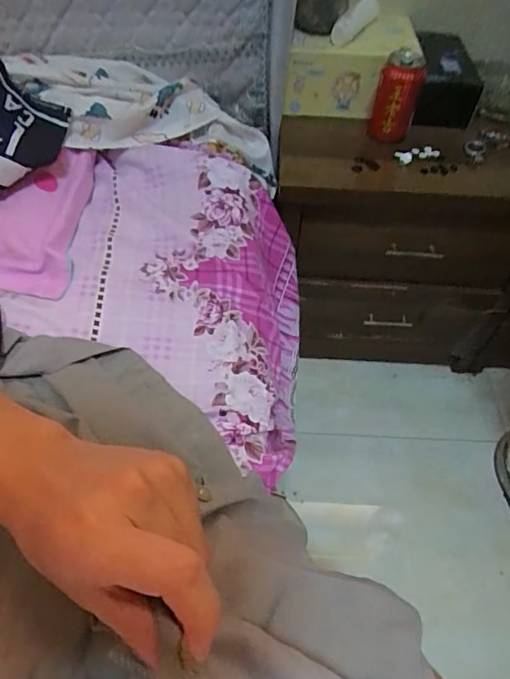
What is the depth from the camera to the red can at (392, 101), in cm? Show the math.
Opposite edges: (408, 48), (383, 142)
Actual size across the line of sight ≈ 14.9 cm
Size in the image = √((408 − 383)² + (142 − 48)²) = 97 px
Focal length ≈ 480 px
Distance = focal length × actual size ÷ size in the image = 480 × 14.9 ÷ 97 = 73.7 cm
